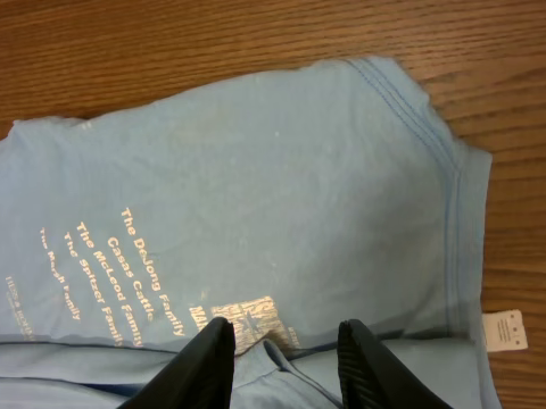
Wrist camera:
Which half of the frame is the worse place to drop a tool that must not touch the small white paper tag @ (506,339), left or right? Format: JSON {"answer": "right"}
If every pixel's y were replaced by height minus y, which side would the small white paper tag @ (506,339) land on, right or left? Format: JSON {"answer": "right"}
